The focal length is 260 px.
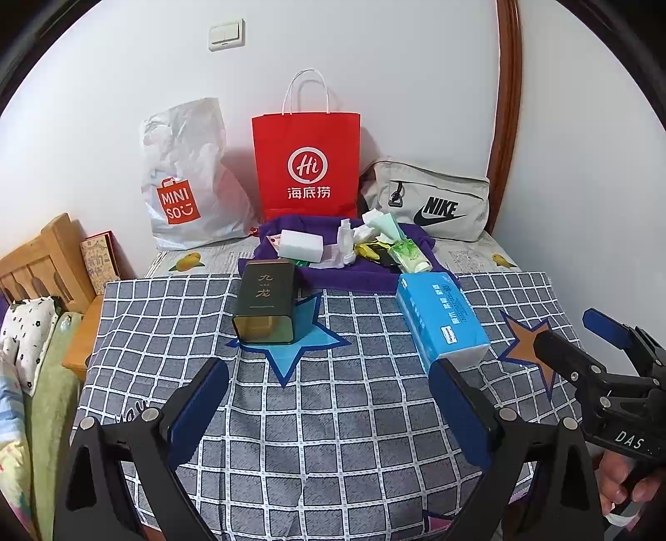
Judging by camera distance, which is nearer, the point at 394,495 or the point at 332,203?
the point at 394,495

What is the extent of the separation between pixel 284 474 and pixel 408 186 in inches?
23.45

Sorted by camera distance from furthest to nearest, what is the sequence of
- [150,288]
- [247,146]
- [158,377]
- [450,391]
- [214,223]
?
[247,146] → [214,223] → [150,288] → [158,377] → [450,391]

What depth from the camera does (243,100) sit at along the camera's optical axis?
1.570 ft

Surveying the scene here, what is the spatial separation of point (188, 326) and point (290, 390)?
202 mm

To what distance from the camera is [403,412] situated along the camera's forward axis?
0.275 m

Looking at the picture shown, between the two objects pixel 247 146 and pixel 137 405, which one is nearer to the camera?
pixel 137 405

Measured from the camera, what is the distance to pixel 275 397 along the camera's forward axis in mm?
287

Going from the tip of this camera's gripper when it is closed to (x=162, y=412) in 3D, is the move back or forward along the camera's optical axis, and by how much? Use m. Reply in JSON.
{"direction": "back", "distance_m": 0.065}

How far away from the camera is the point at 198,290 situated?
0.413 meters

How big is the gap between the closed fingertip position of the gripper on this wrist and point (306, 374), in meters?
0.200

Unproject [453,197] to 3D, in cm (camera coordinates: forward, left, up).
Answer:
(54.5, -30.5, 22.5)

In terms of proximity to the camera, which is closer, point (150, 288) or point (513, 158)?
point (150, 288)

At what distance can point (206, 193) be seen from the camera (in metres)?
0.437

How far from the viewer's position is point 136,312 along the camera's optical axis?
376 mm

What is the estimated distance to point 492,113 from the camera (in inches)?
21.19

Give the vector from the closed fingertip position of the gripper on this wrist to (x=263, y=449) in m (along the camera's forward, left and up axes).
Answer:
(0.103, 0.070, -0.139)

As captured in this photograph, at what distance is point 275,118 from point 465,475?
0.661 m

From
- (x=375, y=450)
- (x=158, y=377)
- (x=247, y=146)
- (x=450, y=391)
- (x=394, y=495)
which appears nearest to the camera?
(x=450, y=391)

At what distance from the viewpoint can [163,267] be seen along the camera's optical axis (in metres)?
0.484

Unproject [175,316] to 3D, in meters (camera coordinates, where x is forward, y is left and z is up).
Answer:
(0.377, 0.260, -0.046)

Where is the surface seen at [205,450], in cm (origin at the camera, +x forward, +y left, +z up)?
(22.4, 14.1, -18.4)

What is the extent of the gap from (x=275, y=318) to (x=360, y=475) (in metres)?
0.215

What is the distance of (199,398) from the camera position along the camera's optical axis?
0.079m

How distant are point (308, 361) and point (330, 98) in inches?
23.56

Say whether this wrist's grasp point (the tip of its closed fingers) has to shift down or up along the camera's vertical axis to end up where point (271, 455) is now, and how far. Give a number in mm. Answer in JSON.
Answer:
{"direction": "down", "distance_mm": 145}

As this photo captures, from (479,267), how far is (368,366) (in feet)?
1.239
